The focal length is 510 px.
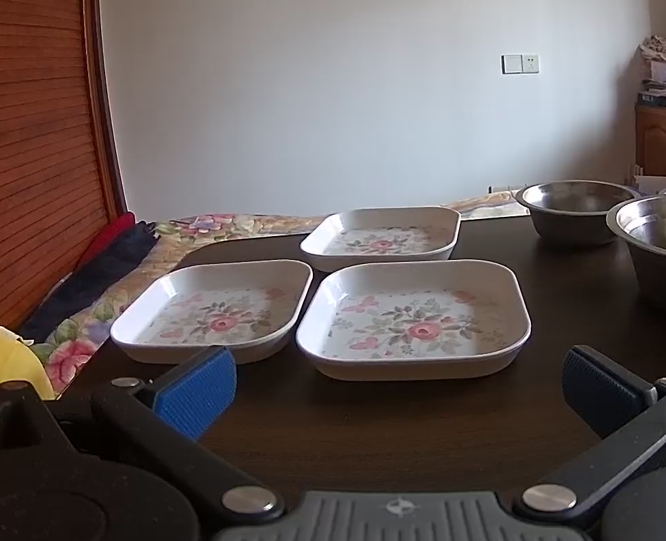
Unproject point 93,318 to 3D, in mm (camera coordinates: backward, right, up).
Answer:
(-843, -434, -92)

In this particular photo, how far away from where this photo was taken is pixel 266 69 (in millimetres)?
2044

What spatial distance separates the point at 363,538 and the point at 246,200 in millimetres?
2266

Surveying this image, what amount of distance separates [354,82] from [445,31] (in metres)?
0.45

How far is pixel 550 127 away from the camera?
6.684 ft

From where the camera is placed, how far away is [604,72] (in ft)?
6.30

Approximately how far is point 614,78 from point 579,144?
1.184ft

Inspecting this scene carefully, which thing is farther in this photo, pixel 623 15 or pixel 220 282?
pixel 623 15

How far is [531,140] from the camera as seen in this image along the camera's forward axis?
6.776 feet

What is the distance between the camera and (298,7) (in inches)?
76.31

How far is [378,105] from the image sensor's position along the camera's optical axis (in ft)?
6.79

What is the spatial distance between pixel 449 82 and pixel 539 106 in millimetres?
420

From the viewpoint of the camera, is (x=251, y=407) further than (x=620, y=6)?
No

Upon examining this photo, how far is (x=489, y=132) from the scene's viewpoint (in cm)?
207.1

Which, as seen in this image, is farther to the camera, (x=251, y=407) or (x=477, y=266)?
(x=477, y=266)

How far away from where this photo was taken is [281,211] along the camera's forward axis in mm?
2269

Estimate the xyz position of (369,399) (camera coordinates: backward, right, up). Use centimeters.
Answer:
(-27.9, 1.9, -7.3)
